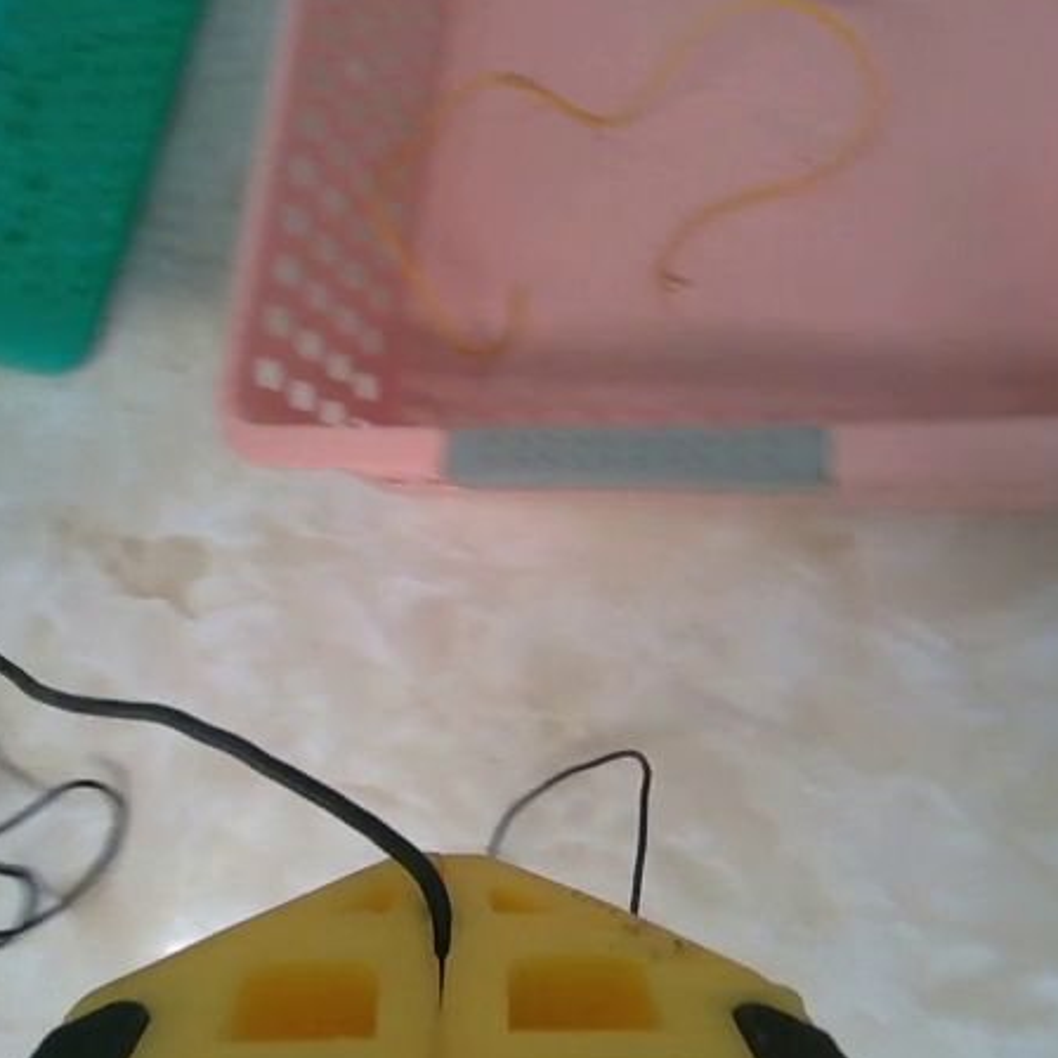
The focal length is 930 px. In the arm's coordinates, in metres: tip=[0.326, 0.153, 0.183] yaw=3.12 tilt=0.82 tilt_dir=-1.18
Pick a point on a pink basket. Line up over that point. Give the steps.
Pink basket: pixel (955, 324)
Where the gripper would land: (693, 853)
Offset right in the image ≈ 0.080 m
Offset up in the image ≈ 0.134 m
Image right, in the arm's axes = (cos(yaw), sin(yaw)) = (cos(3.12), sin(3.12)) = (-1.000, 0.022)
Image up, in the arm's axes = (-sin(yaw), cos(yaw)) = (-0.022, -1.000)
Move = offset right · image right + offset up · image up = 0.080 · (-1.000, 0.022) + 0.134 · (-0.022, -1.000) = (-0.083, -0.132) m
Goal = tip + move = (0.326, 0.153) + (-0.083, -0.132) = (0.243, 0.021) m
Distance to move = √((-0.083)² + (-0.132)²) = 0.156 m
Lined up before moving (within 0.02 m)? 0.156 ≥ 0.02, so no
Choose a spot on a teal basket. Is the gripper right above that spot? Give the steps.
Teal basket: pixel (10, 112)
Where the gripper would land: (693, 853)
Offset right in the image ≈ -0.183 m
Offset up in the image ≈ 0.227 m
Image right, in the arm's axes = (cos(yaw), sin(yaw)) = (cos(3.12), sin(3.12)) = (-1.000, 0.022)
Image up, in the arm's axes = (-sin(yaw), cos(yaw)) = (-0.022, -1.000)
Move = offset right · image right + offset up · image up = -0.183 · (-1.000, 0.022) + 0.227 · (-0.022, -1.000) = (0.178, -0.231) m
Goal = tip + move = (0.326, 0.153) + (0.178, -0.231) = (0.504, -0.078) m
Distance to move = √(0.178² + (-0.231)²) = 0.292 m
Lined up (within 0.02 m)? 0.292 ≥ 0.02, so no
